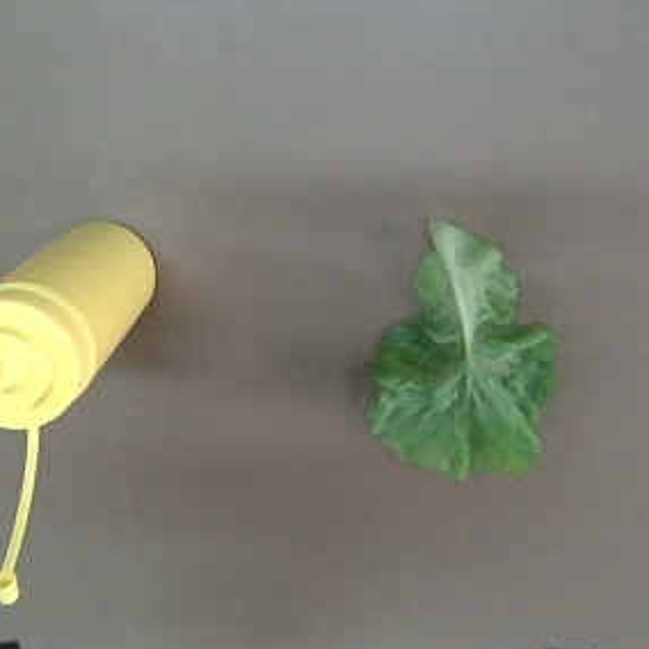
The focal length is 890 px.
Would you say the leaf is narrower than 78 millimetres?
[a] Yes
[b] No
b
In this wrist photo, which way must the leaf be shifted sideways to sit at the horizontal centre?
[a] right
[b] left
b
